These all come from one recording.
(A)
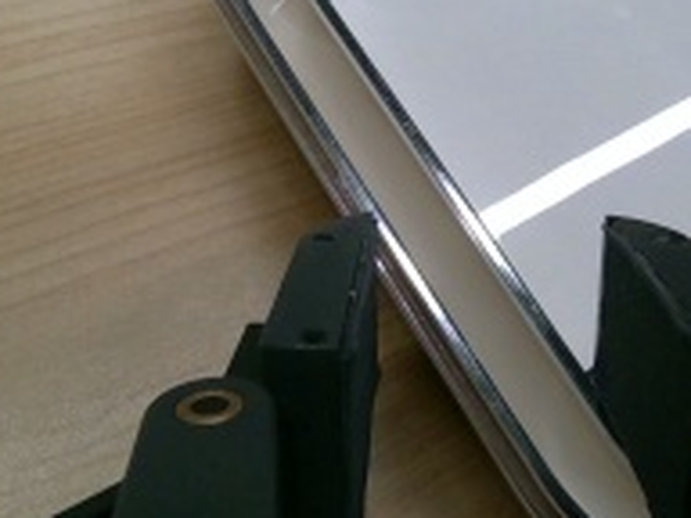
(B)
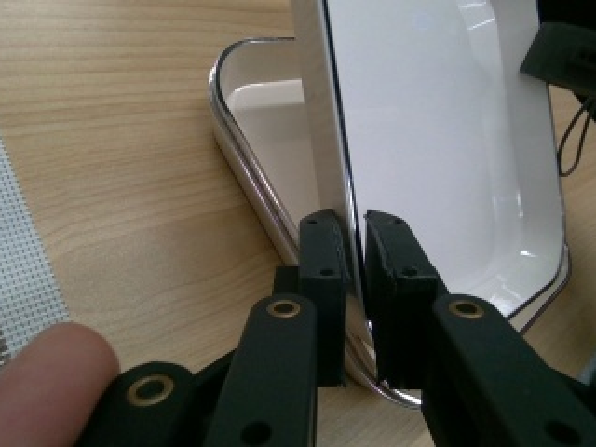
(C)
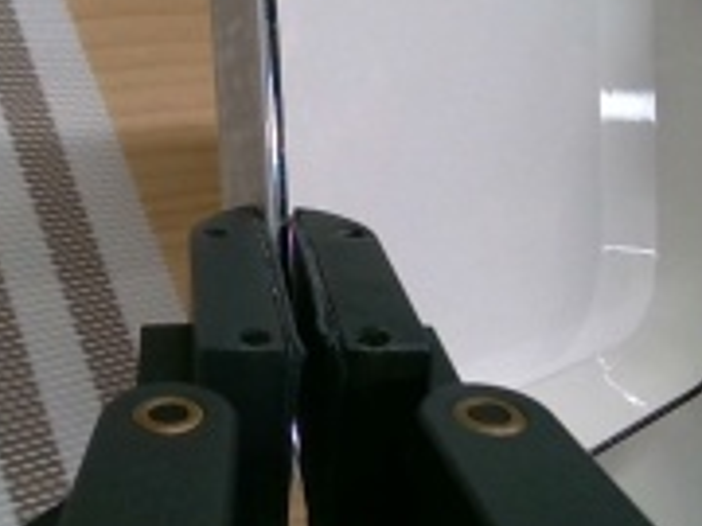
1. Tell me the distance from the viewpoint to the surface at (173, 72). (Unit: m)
About 0.214 metres.
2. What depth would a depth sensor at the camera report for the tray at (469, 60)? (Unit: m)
About 0.175 metres.
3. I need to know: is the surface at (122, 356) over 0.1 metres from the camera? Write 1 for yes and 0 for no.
1
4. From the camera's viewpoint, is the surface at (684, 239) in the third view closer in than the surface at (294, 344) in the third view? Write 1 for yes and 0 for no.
0
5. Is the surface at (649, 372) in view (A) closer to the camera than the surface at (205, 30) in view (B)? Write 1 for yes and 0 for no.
1
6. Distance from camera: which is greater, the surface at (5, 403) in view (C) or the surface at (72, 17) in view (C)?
The surface at (72, 17) in view (C).
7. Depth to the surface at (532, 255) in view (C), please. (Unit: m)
About 0.187 metres.
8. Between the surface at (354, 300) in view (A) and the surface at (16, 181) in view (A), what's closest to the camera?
The surface at (354, 300) in view (A).
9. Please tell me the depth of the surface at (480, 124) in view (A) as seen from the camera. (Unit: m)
About 0.150 metres.
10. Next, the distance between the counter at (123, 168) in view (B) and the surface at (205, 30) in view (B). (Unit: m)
About 0.087 metres.
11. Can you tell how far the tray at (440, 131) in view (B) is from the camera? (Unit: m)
About 0.172 metres.
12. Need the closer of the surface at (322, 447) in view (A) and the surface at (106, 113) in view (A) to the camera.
The surface at (322, 447) in view (A).
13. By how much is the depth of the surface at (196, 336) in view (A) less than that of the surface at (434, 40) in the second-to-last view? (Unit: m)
0.047 metres.
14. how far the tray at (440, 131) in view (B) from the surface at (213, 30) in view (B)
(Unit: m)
About 0.114 metres.
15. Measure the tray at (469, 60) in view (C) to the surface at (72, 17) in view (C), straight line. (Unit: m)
About 0.098 metres.
